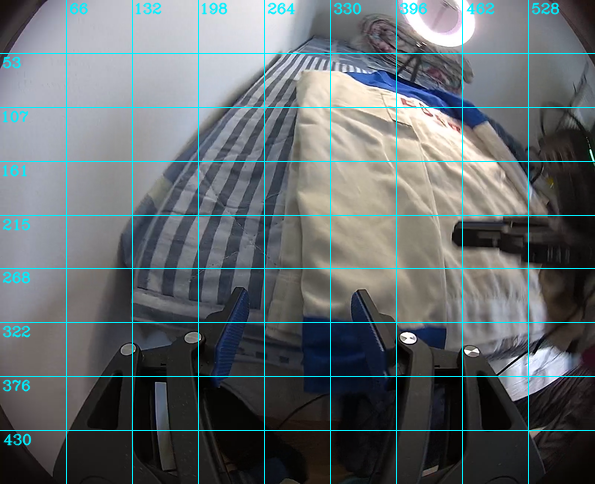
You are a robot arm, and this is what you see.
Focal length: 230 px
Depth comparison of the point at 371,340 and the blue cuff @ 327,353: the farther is the blue cuff @ 327,353.
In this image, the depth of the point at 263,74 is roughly 17.4 in.
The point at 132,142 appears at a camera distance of 5.6 in.
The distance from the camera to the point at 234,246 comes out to 7.0 in.
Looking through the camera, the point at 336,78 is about 14.5 in away.
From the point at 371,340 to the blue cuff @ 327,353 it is 2.3 in.
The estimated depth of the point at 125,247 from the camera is 6.4 in.
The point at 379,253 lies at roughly 6.5 in from the camera.
